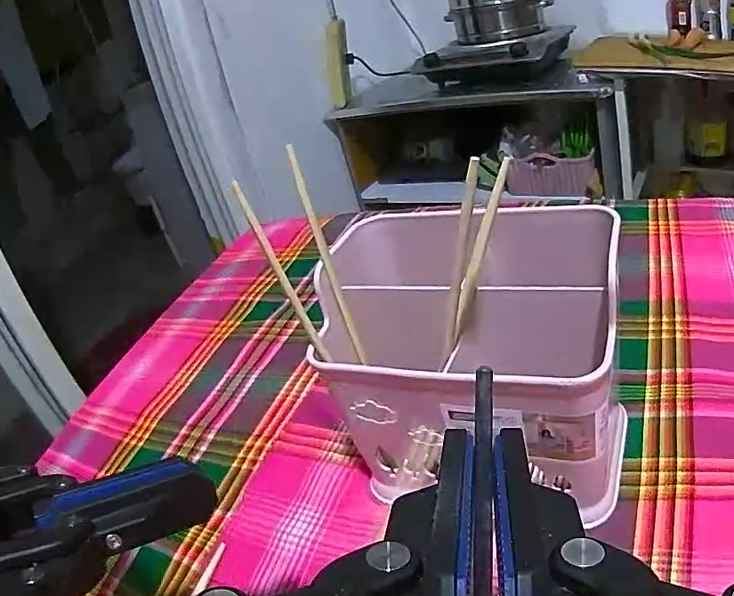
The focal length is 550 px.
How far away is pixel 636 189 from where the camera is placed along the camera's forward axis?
1.150m

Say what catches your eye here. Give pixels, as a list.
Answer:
- thin black chopstick (483,416)

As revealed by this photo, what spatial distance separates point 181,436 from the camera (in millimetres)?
426

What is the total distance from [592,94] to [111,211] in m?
2.620

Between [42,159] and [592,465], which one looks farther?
[42,159]

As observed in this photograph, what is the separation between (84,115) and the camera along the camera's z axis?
2.554 m

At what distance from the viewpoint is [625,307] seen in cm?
39.2

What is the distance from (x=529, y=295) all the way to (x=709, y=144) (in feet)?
4.234

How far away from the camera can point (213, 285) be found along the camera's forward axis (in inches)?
25.35

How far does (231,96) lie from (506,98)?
0.614m

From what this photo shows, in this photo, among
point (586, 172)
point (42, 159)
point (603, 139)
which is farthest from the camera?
point (42, 159)

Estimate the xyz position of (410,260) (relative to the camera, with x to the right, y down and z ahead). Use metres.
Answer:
(0.025, -0.022, 0.317)

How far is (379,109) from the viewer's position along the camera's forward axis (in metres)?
1.302

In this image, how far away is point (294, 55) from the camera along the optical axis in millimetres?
1266

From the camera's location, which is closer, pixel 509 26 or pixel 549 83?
pixel 549 83

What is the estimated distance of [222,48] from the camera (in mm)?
1116

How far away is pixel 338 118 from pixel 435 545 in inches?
54.40

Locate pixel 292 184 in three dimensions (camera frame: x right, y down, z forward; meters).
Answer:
(-0.193, -0.282, 1.354)
